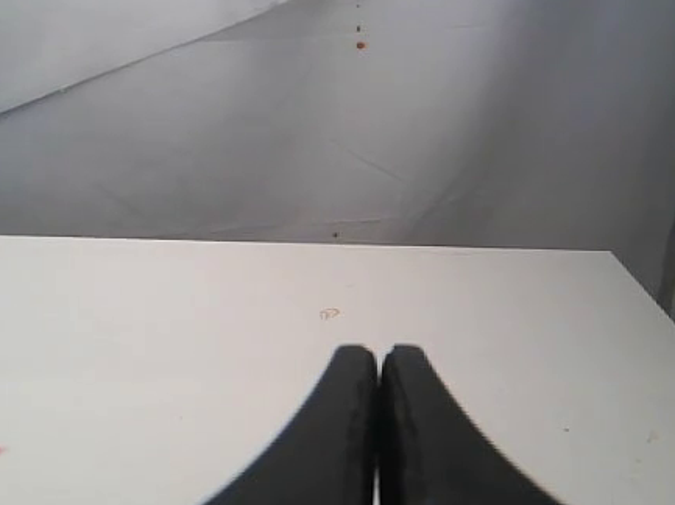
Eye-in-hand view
The camera sees point 120,186 at a depth of 97.2 cm.
The camera sees point 579,0 at a depth of 91.8 cm.
The camera sees point 644,116 at a depth of 97.7 cm.
The camera sees point 396,326 at a depth of 59.1 cm.
The camera sees point 298,298 at a depth of 62.4 cm.
